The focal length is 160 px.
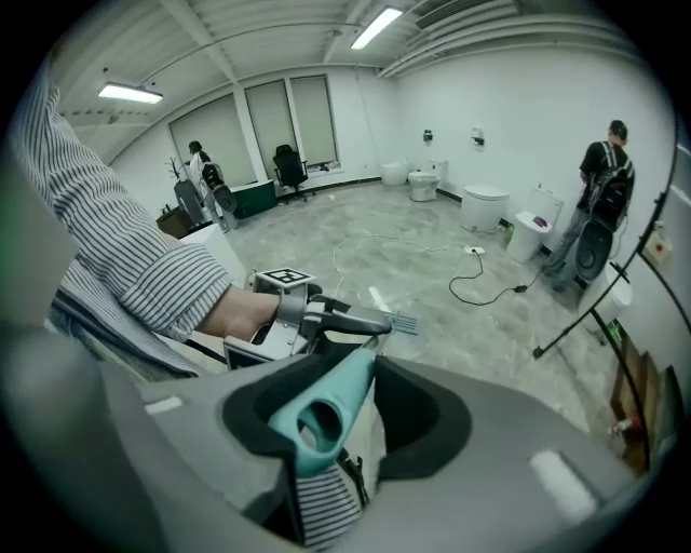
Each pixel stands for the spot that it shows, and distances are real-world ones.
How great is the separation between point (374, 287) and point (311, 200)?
8.426 ft

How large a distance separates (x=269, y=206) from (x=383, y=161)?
2983mm

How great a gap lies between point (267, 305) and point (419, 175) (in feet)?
9.413

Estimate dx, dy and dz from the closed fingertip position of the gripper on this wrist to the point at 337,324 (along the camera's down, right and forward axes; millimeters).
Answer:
(6, -4, 84)

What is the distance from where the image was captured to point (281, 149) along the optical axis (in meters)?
2.770

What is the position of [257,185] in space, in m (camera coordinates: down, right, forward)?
(-1.749, -1.725, 2.692)

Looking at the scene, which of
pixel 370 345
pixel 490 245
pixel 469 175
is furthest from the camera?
pixel 469 175

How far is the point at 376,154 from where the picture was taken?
11.339 ft

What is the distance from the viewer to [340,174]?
3498mm

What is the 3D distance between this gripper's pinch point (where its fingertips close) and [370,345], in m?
0.088

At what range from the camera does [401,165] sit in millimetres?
2995

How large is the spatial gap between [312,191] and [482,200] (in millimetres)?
3306

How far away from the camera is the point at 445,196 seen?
2649 millimetres

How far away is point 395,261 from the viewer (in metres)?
1.393

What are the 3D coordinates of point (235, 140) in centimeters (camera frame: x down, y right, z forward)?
(-278.1, -228.5, 239.5)

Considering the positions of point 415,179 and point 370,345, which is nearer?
point 370,345

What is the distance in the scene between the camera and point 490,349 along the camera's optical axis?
0.734m

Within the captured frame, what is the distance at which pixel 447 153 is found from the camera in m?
2.197

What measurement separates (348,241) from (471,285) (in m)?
1.233

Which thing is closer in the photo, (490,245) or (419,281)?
(419,281)

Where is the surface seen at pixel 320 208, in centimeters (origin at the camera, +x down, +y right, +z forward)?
(-110.5, -43.8, 257.8)

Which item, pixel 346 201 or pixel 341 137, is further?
pixel 341 137

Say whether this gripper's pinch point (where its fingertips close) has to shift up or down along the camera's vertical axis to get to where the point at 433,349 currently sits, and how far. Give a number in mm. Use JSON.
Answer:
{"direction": "down", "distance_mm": 370}

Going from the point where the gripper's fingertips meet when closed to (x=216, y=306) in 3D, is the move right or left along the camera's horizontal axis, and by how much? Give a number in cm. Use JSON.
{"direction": "left", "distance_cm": 12.7}

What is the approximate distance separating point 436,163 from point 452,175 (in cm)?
45.0

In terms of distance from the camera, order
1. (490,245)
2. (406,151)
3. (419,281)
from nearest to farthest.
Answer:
(419,281) → (490,245) → (406,151)

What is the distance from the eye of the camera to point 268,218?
8.567 feet
